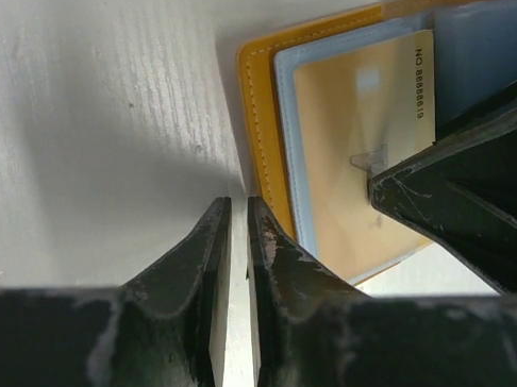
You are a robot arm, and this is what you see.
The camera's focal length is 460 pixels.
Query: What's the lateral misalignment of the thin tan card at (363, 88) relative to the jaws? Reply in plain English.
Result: Best guess: 0.042 meters to the right.
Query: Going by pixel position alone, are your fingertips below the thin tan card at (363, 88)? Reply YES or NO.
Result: YES.
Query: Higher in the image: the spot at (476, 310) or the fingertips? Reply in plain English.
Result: The fingertips are higher in the image.
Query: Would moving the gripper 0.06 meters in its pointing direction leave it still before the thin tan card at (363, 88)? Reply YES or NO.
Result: NO
